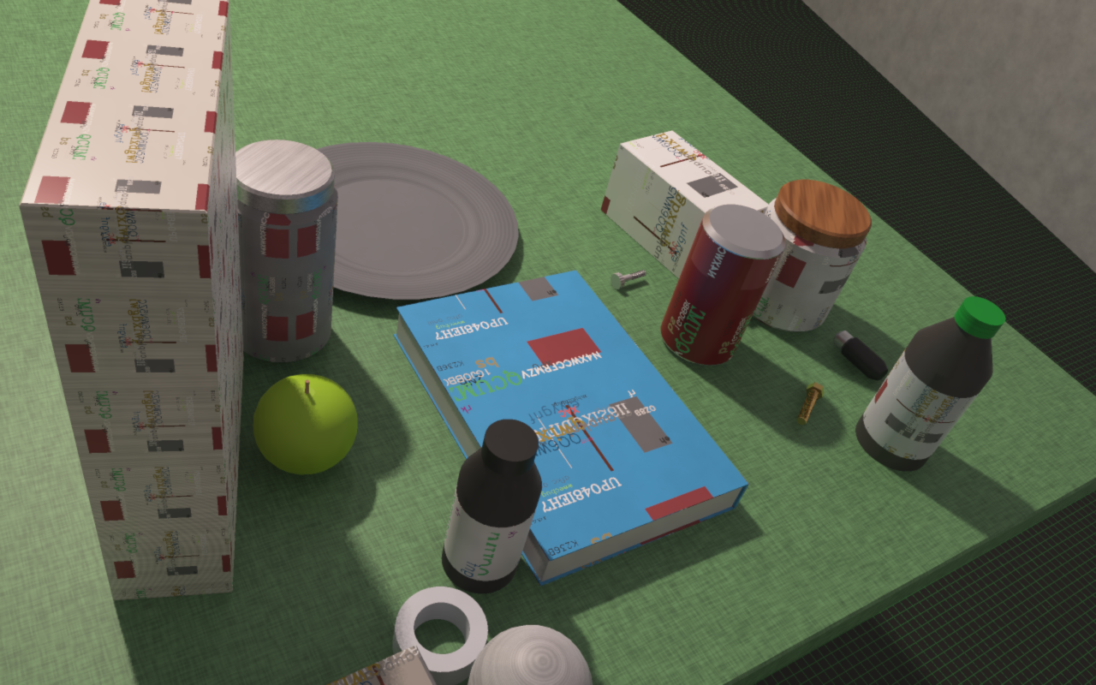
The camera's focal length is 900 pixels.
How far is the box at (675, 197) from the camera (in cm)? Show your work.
True size ≈ 10.0 cm
Endpoints: (637, 241), (709, 159)
Size in the image = √((709 - 637)² + (241 - 159)²) = 109 px
Distance from the camera = focal length × true size / size in the image = 900 × 10.0 / 109 = 82.6 cm
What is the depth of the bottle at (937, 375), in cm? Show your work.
True size ≈ 15.0 cm
Endpoints: (875, 459), (992, 303)
Size in the image = √((992 - 875)² + (459 - 303)²) = 195 px
Distance from the camera = focal length × true size / size in the image = 900 × 15.0 / 195 = 69.2 cm
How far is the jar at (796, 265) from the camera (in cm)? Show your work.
True size ≈ 13.3 cm
Endpoints: (767, 325), (836, 186)
Size in the image = √((836 - 767)² + (325 - 186)²) = 155 px
Distance from the camera = focal length × true size / size in the image = 900 × 13.3 / 155 = 77.2 cm
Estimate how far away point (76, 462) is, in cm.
56.2
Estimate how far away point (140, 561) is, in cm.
48.2
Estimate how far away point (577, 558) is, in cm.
56.9
